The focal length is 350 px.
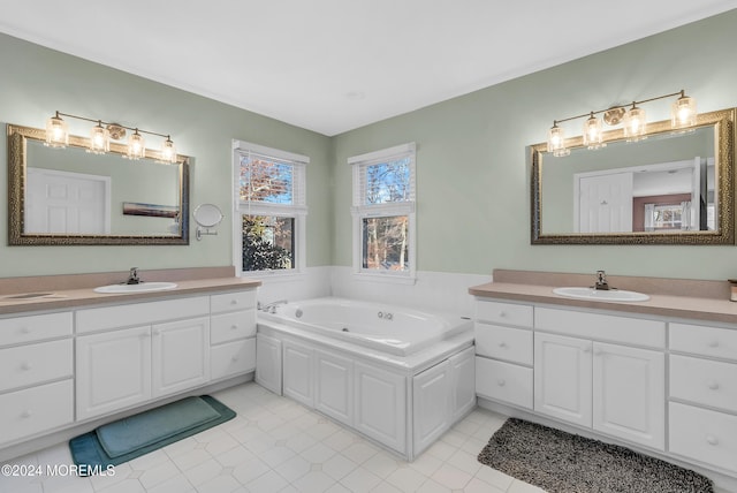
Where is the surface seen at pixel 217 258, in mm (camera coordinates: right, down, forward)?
(-1394, 111, 3180)

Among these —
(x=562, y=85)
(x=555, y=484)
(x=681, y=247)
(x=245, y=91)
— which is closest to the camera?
(x=555, y=484)

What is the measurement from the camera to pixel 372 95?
309 cm

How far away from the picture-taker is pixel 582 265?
2.48 meters

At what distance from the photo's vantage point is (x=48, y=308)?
1.96 meters

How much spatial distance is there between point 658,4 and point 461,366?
7.97ft

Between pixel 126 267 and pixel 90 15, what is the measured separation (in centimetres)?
167

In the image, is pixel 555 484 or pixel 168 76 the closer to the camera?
pixel 555 484

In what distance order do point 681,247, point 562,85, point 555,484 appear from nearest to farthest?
point 555,484
point 681,247
point 562,85

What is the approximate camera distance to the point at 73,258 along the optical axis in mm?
2439

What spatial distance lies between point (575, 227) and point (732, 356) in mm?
1114

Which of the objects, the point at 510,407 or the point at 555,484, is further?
the point at 510,407

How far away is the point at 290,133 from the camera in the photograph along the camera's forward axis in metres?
3.75

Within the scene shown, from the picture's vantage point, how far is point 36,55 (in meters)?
2.28

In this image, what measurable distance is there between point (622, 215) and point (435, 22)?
69.2 inches

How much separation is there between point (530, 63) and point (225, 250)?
299 cm

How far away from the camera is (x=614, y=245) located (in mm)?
2361

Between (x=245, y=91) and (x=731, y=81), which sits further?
(x=245, y=91)

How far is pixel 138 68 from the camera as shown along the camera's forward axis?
104 inches

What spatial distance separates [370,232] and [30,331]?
2.80m

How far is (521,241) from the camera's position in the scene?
9.00ft

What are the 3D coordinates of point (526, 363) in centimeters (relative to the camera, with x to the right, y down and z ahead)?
(103, 76, 225)

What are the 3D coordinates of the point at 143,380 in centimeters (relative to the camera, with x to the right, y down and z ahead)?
(-151, 90, 232)
